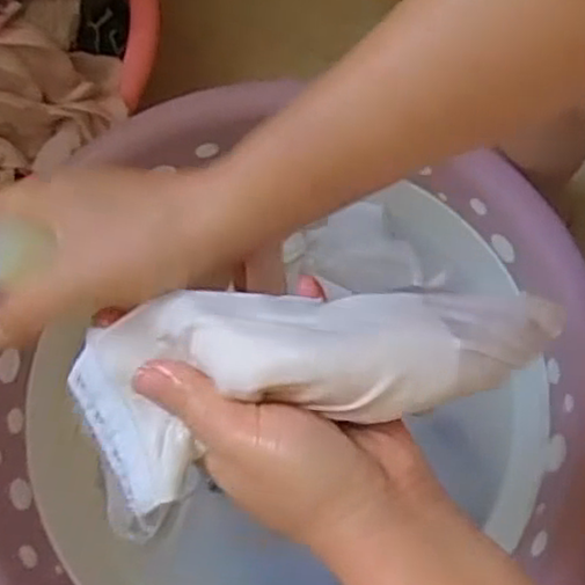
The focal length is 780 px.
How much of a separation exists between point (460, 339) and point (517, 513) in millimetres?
426

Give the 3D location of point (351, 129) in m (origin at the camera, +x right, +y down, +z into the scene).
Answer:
(0.024, -0.064, 0.302)

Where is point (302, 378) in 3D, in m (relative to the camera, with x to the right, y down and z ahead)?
(0.005, 0.031, 0.292)

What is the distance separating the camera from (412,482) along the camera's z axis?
300 millimetres

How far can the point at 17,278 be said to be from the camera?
1.130 ft

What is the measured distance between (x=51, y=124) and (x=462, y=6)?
0.492 metres

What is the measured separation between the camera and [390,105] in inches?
11.70

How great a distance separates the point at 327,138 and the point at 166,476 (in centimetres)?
14.6

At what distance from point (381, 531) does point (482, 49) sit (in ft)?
0.589

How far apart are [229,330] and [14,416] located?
40.9 cm

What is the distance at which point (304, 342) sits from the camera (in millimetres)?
298

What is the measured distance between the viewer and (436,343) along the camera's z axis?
0.988 feet

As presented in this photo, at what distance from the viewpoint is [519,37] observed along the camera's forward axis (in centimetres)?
27.7

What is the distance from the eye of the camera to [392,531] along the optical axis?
0.929 ft

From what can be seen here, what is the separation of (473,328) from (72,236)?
0.546 feet

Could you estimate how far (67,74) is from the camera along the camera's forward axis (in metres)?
0.687

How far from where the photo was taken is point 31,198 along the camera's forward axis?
358 mm

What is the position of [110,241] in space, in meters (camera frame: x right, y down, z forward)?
(-0.072, -0.022, 0.325)
